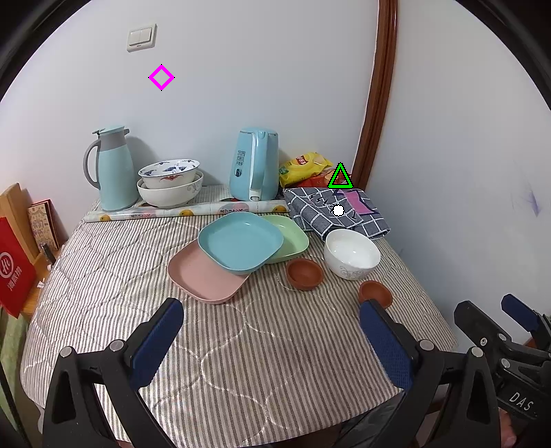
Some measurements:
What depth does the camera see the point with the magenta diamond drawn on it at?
426 millimeters.
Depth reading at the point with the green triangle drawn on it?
619 millimeters.
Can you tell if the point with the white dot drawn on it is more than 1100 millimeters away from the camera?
No.
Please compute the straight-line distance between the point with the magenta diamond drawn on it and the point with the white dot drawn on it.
660 millimeters.
